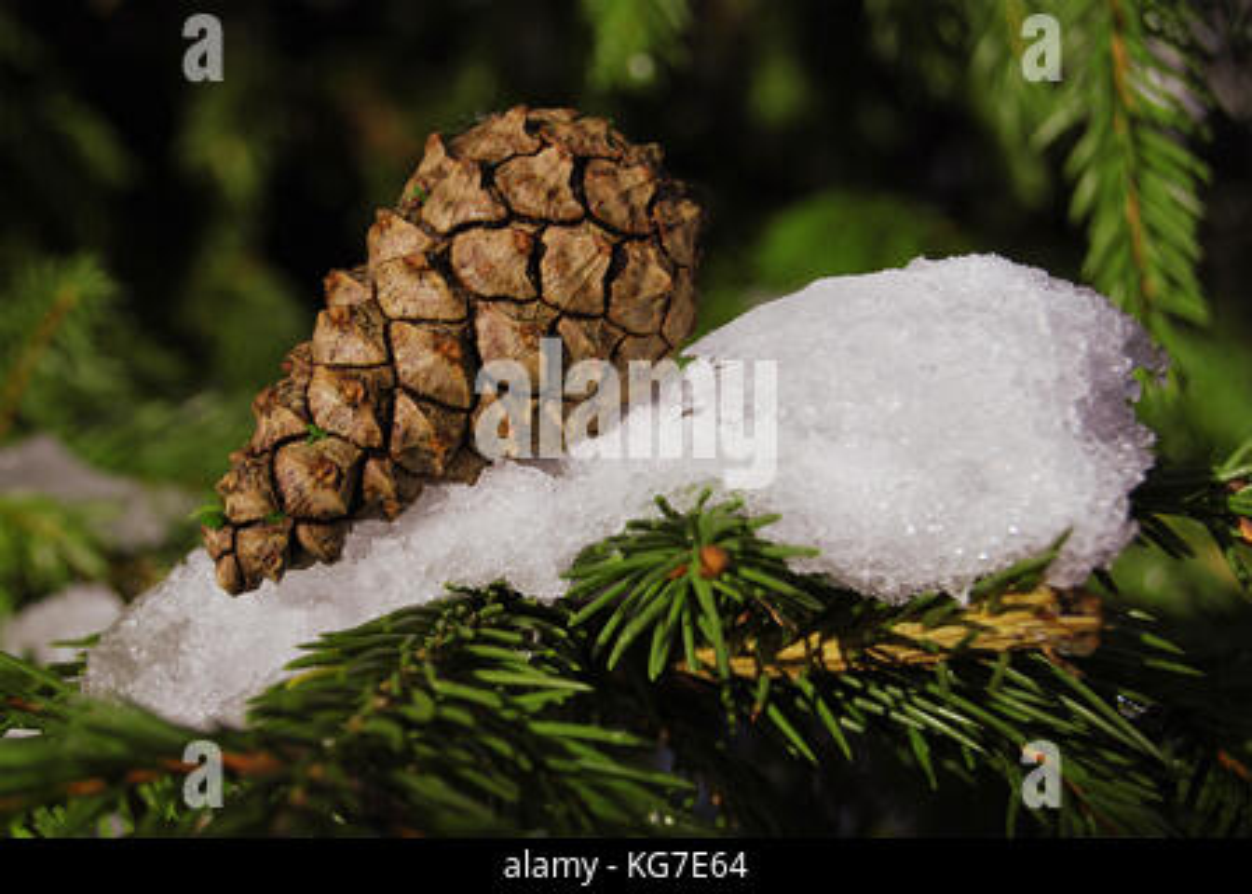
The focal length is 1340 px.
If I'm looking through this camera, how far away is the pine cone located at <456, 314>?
The pine cone located at <456, 314> sits about 15.1 cm away.
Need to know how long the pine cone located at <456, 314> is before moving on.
About 6.8 cm, I think.
